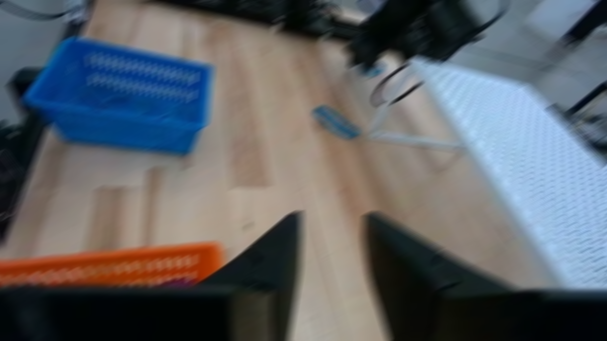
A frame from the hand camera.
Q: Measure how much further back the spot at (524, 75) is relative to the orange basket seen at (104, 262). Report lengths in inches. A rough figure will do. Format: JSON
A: {"value_in": 128}
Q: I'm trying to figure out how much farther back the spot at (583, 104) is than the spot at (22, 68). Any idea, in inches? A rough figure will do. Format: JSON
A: {"value_in": 104}
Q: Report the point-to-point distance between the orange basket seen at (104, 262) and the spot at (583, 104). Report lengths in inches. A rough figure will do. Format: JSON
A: {"value_in": 160}
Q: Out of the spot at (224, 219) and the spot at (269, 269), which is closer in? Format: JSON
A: {"value": "spot at (269, 269)"}
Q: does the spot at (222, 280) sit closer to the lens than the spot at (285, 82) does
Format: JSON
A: {"value": true}
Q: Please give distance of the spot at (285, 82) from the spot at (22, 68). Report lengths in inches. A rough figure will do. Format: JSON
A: {"value_in": 13}
